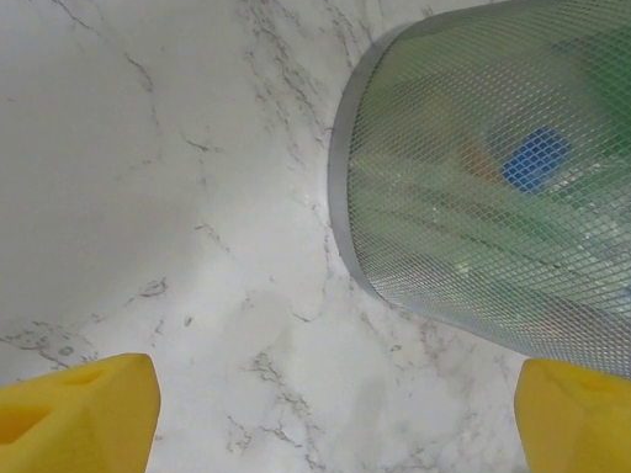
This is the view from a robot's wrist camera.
Question: Give the 3D distance separating the point at (64,274) and the point at (152,4). Give it in inches. Number only.
Answer: 4.7

Question: The point at (64,274): less than 20 inches from camera?
Answer: Yes

Question: The point at (152,4) is how far from the camera (inches)? Number only.
Answer: 8.1

Question: Estimate the real-world distance between the point at (571,285) and the point at (418,400). Give it in inches. Number only.
Answer: 10.4

Question: What's nearer the camera in this picture, the point at (418,400) or the point at (497,33)?
Answer: point at (497,33)

Question: Looking at this photo, what's the depth of the point at (571,285) (inches)? Number only.
Answer: 8.1

